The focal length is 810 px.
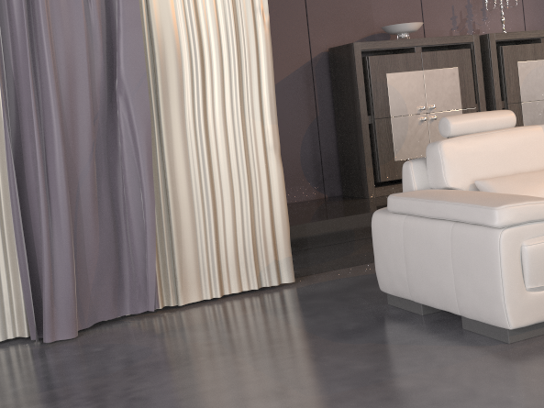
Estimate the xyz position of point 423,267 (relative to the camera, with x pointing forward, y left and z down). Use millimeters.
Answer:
(3515, -648, 268)

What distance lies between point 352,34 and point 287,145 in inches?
38.5

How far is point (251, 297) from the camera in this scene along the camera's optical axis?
4.35 meters

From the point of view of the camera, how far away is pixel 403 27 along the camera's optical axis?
225 inches

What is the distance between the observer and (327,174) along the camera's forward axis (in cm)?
590

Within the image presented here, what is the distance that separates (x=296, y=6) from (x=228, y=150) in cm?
182

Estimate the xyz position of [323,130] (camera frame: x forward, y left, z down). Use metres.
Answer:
(5.86, -0.37, -0.53)

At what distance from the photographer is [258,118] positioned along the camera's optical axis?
14.4ft

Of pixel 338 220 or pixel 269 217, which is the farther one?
pixel 338 220

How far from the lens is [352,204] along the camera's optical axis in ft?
17.7

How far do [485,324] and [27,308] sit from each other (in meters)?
2.08

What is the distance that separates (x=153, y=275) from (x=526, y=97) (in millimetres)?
3444

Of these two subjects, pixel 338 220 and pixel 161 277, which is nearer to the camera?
pixel 161 277

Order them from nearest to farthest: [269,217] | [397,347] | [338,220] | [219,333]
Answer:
[397,347]
[219,333]
[269,217]
[338,220]

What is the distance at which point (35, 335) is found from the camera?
153 inches

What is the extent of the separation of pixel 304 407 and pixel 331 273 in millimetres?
2053

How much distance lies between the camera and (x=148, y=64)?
412cm

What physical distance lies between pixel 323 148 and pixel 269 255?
161 centimetres

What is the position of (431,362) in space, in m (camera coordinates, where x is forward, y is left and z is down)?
(3.02, -0.58, 0.57)

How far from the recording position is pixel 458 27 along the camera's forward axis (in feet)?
20.7

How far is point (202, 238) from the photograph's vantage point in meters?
4.30

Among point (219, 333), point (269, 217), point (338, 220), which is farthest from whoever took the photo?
point (338, 220)
